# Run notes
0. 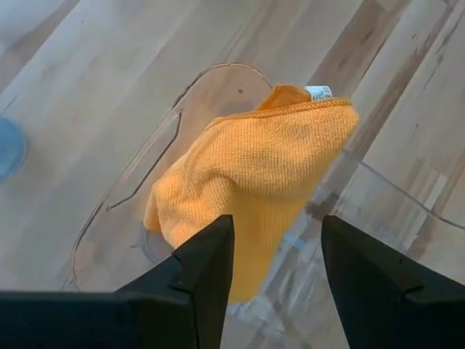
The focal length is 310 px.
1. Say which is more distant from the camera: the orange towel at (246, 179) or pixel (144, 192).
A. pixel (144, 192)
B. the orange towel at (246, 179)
A
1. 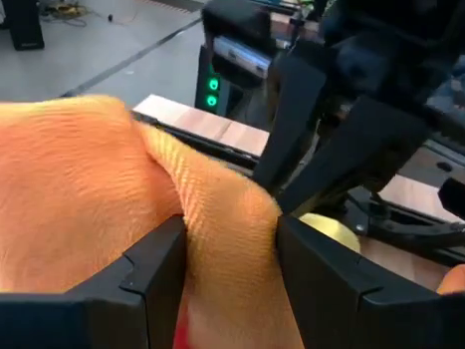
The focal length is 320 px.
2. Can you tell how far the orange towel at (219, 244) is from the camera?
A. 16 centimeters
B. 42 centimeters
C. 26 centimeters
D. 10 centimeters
D
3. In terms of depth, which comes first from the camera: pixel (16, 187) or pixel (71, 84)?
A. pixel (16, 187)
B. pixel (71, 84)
A
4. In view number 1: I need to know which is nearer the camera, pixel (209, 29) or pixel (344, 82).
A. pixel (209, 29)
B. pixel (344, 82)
B
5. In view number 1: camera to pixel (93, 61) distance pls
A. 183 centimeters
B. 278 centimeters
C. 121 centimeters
B
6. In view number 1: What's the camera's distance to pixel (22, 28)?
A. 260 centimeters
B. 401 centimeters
A
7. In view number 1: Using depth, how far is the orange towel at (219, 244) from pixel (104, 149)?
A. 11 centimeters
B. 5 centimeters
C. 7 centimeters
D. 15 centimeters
B
